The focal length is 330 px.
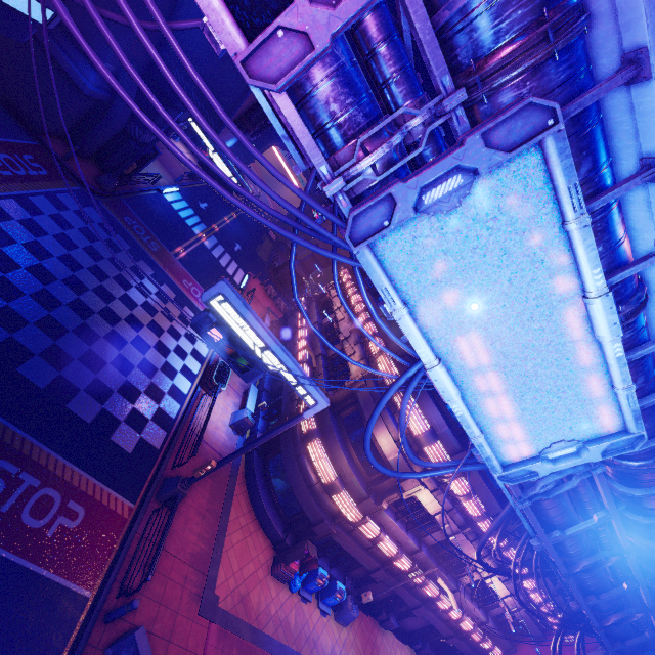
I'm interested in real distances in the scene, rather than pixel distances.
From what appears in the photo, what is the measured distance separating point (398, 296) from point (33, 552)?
11.0 m

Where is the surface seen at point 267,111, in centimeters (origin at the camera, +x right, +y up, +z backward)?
(-103, 371, -561)

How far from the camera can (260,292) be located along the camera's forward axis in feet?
118

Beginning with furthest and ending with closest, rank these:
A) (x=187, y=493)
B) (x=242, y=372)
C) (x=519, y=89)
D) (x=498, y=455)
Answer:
(x=187, y=493), (x=242, y=372), (x=498, y=455), (x=519, y=89)

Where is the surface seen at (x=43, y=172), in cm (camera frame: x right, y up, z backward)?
(-1423, 777, -1641)

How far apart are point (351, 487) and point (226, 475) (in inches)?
235

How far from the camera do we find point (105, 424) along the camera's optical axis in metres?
11.9

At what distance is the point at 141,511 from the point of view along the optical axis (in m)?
11.1

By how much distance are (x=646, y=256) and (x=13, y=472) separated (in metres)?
15.3

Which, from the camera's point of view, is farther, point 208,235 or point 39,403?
point 208,235

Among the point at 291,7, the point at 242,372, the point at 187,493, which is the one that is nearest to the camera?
the point at 291,7

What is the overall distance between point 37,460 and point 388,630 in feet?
73.5

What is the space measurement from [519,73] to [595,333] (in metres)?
4.28

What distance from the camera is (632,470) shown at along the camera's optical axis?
8.61 meters

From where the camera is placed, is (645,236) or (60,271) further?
(60,271)

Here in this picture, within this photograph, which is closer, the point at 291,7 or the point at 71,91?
the point at 291,7

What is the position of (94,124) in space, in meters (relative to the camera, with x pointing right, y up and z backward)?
(-13.61, 11.87, -19.14)

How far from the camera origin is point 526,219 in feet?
15.9

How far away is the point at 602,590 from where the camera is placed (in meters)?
12.5

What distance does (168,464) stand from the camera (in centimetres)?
1309

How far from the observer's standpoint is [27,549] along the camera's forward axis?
824 cm

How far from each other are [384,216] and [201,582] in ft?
44.8

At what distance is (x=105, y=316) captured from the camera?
48.4 feet
